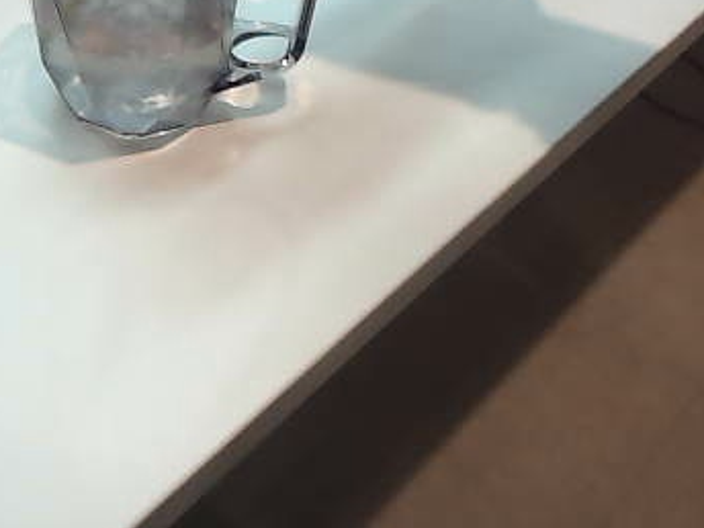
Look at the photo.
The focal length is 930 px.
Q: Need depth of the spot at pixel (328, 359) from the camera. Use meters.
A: 0.308
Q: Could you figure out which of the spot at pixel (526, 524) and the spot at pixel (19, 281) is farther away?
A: spot at pixel (526, 524)
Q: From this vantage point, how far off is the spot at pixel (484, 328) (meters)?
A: 1.268
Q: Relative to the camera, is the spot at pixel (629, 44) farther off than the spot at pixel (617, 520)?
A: no
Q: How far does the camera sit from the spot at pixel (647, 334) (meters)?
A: 1.306
